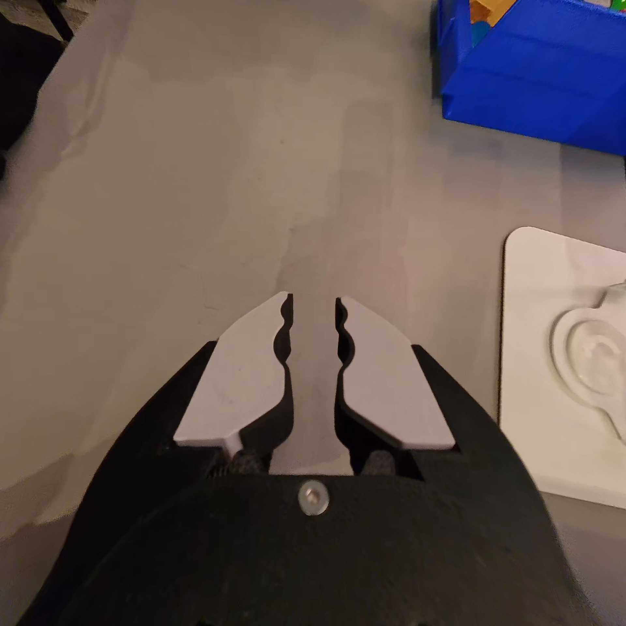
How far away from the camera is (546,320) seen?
232 mm

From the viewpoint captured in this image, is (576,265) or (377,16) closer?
(576,265)

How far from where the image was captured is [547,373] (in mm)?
220

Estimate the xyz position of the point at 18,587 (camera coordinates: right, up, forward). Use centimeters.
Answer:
(-16.9, -15.8, 15.1)

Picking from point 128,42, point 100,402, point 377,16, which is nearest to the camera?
point 100,402

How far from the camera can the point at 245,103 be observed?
249 millimetres

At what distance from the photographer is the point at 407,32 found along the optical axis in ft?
0.98

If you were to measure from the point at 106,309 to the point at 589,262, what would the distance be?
16.68 inches

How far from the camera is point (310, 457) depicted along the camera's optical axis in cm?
18.6

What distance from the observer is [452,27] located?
24.3 cm

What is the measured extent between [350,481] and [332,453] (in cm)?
15.2

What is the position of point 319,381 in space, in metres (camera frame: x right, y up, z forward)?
(0.005, -0.052, 0.199)

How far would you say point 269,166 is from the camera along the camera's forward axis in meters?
0.24

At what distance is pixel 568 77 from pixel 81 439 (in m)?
0.47

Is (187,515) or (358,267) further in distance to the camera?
(358,267)

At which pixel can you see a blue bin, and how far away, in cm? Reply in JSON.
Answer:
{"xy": [542, 78], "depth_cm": 22.6}

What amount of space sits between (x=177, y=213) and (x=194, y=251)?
0.04 metres

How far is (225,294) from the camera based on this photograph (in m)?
0.21
